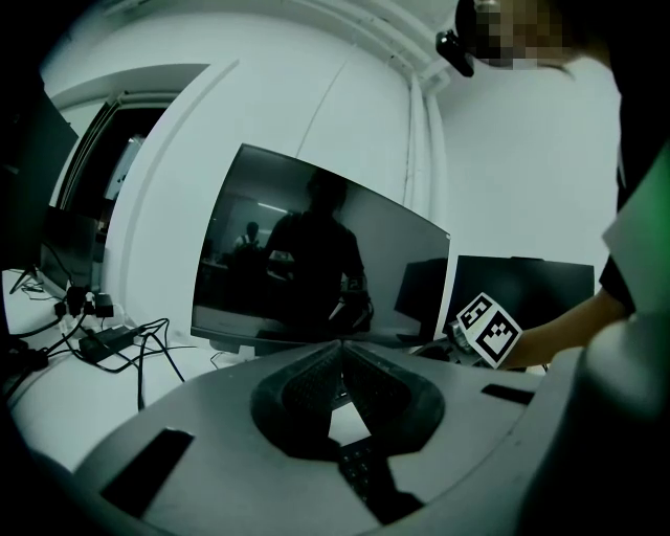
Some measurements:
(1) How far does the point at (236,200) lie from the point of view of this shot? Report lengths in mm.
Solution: Around 237 millimetres.
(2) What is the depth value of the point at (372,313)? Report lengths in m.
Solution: I'd say 0.342 metres.
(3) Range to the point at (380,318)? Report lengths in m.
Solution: I'd estimate 0.352 metres.
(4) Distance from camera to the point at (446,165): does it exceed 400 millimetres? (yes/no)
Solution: yes
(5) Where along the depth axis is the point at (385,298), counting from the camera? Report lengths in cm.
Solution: 35.5 centimetres or so.
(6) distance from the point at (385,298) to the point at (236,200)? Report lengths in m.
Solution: I'd say 0.366 metres.
